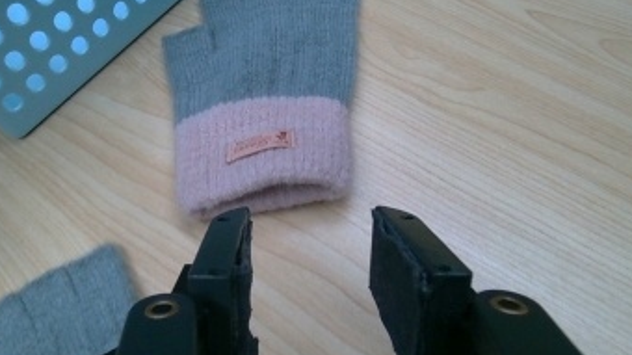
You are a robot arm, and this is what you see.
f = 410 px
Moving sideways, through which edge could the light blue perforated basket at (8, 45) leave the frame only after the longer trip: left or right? right
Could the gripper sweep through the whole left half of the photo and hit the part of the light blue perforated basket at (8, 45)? yes
